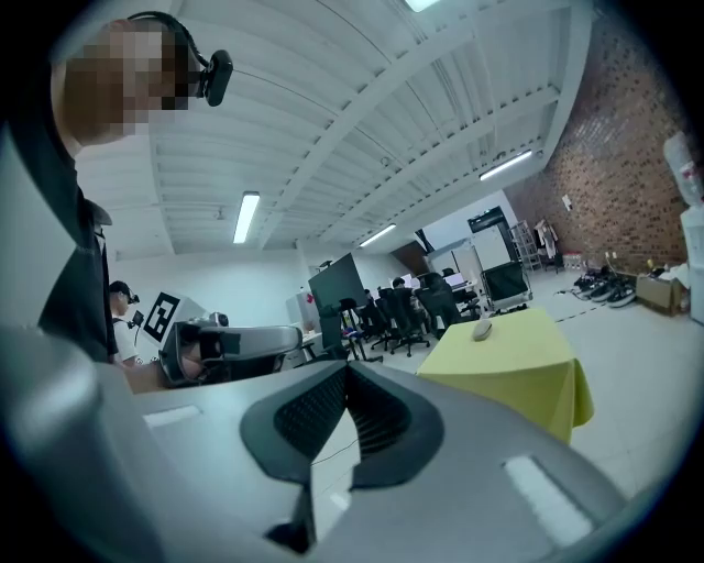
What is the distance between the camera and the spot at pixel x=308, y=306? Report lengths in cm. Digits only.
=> 298.5
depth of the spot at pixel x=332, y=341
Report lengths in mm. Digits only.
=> 2176
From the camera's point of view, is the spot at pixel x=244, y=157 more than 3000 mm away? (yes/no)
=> No
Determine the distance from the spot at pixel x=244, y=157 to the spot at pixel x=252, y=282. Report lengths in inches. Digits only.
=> 89.0
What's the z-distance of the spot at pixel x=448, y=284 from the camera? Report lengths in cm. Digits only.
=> 155.3
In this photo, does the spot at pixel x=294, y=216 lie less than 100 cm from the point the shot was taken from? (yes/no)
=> No
